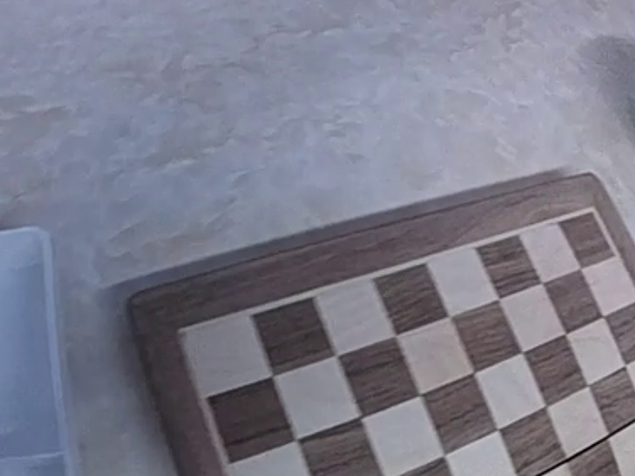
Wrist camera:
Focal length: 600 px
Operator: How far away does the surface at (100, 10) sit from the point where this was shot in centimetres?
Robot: 36.2 centimeters.
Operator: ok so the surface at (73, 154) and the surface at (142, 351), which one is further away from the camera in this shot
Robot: The surface at (73, 154).
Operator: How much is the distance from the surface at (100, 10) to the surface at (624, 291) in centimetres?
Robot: 37.0 centimeters.
